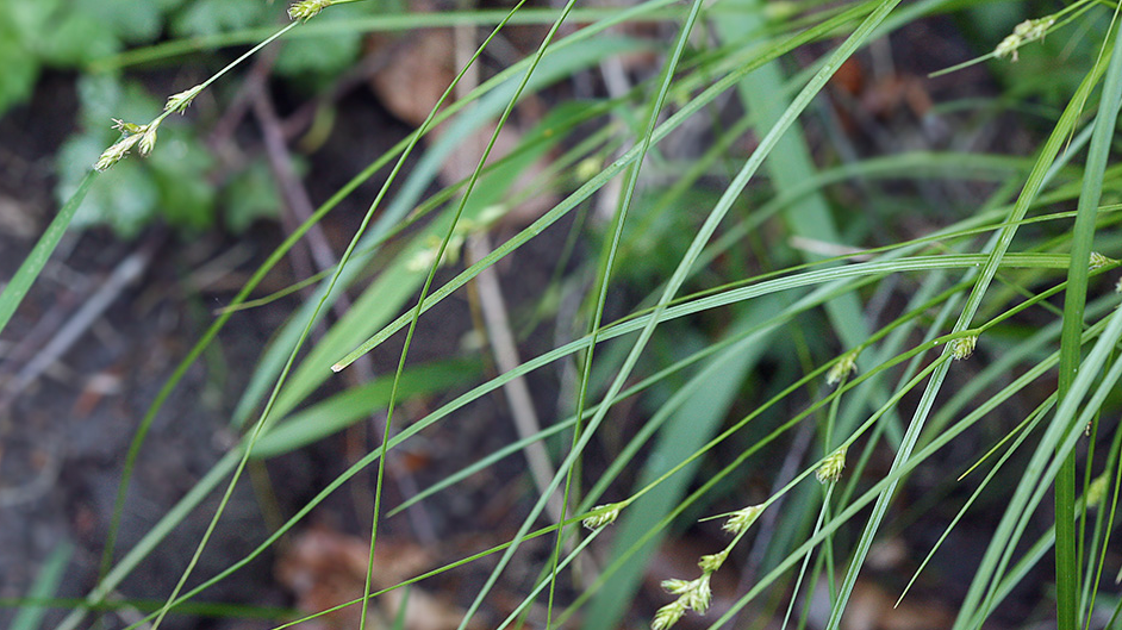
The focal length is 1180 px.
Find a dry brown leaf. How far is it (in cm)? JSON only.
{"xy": [891, 616], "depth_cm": 33.3}
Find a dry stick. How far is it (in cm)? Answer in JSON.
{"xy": [29, 369], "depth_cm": 33.8}
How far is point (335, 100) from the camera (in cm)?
35.5
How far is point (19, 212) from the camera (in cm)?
34.6
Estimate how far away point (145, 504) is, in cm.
33.1
